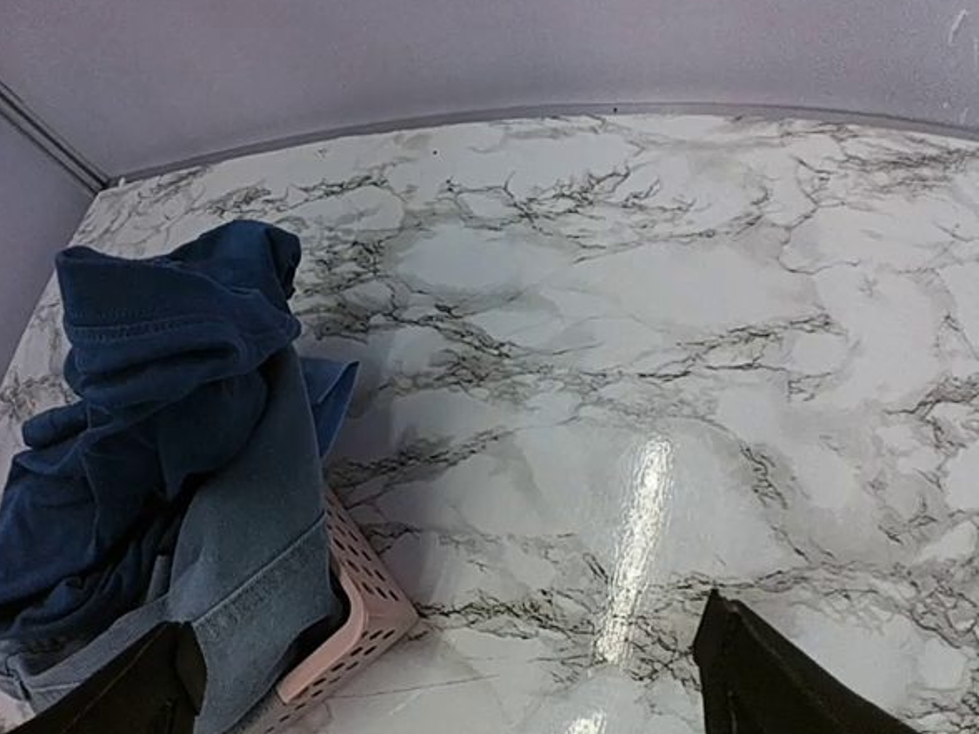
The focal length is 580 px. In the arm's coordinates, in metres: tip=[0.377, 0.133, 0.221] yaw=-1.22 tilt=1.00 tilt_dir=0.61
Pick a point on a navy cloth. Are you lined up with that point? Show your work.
Navy cloth: at (173, 333)
Going straight down, the gripper lands at: (590, 650)
Offset right in the image ~ -0.076 m
Offset up in the image ~ 0.083 m
Image right, in the arm's axes = (cos(yaw), sin(yaw)) = (cos(-1.22), sin(-1.22)) = (0.344, -0.939)
Image up, in the arm's axes = (-sin(yaw), cos(yaw)) = (0.939, 0.344)
Move = offset right * image right + offset up * image up = -0.076 * (0.344, -0.939) + 0.083 * (0.939, 0.344) = (0.052, 0.100) m
Goal = tip + move = (0.377, 0.133) + (0.052, 0.100) = (0.429, 0.233) m
Distance to move = sqrt(0.052**2 + 0.100**2) = 0.113 m
Lined up (within 0.02 m)? 0.113 >= 0.02, so no
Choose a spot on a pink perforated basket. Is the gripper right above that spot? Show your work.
Pink perforated basket: at (382, 616)
Going straight down, the gripper lands at: (590, 650)
Offset right in the image ~ -0.090 m
Offset up in the image ~ 0.021 m
Image right, in the arm's axes = (cos(yaw), sin(yaw)) = (cos(-1.22), sin(-1.22)) = (0.344, -0.939)
Image up, in the arm's axes = (-sin(yaw), cos(yaw)) = (0.939, 0.344)
Move = offset right * image right + offset up * image up = -0.090 * (0.344, -0.939) + 0.021 * (0.939, 0.344) = (-0.011, 0.092) m
Goal = tip + move = (0.377, 0.133) + (-0.011, 0.092) = (0.366, 0.225) m
Distance to move = sqrt((-0.011)**2 + 0.092**2) = 0.093 m
Lined up (within 0.02 m)? 0.093 >= 0.02, so no
